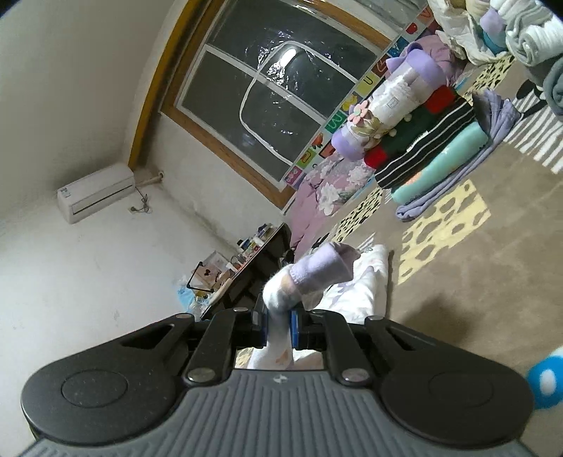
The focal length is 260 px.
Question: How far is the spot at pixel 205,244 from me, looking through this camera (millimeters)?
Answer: 2506 millimeters

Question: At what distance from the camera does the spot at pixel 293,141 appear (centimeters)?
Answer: 187.3 centimeters

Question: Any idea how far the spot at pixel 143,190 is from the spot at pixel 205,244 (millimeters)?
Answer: 919 millimeters

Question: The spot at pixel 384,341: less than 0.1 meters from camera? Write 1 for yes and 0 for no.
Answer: 1

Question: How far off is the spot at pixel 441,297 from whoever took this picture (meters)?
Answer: 0.203 meters

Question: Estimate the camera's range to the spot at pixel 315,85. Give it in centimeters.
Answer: 159.1 centimeters

